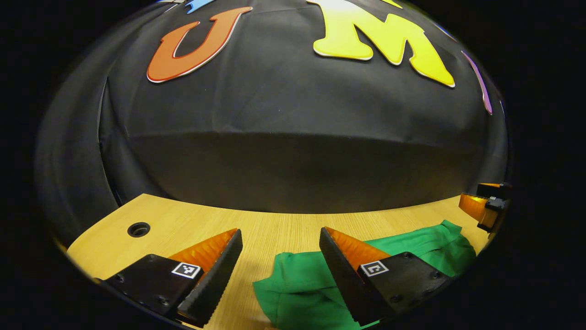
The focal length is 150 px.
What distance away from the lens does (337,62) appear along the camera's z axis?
0.495 feet

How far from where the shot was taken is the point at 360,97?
0.168 m

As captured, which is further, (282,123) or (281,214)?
(281,214)

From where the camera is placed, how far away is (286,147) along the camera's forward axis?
8.20 inches

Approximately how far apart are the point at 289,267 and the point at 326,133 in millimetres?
215

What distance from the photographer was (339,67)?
0.153m

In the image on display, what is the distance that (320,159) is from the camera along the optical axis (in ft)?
0.696

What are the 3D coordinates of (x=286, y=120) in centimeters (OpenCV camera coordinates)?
(-0.8, -7.3, 19.3)

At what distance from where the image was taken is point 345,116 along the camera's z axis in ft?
0.599

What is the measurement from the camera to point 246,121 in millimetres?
197

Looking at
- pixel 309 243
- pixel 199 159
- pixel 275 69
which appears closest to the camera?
pixel 275 69

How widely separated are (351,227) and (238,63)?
0.366 m

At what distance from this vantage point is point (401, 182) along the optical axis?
0.699 feet

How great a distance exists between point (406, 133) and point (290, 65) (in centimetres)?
21.3

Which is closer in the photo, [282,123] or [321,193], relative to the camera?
[282,123]

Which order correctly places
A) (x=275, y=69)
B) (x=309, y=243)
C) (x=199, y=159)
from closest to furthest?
(x=275, y=69) → (x=309, y=243) → (x=199, y=159)

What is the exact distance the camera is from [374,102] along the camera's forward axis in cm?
16.7

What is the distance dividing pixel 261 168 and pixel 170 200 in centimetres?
29.2

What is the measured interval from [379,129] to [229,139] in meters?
0.230

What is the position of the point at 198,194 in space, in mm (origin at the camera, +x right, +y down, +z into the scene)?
(-201, 66, 265)

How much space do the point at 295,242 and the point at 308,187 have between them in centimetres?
10.1

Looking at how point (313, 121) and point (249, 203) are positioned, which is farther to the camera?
point (249, 203)

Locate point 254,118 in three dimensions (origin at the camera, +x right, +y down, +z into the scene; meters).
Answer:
(-0.054, -0.080, 0.195)
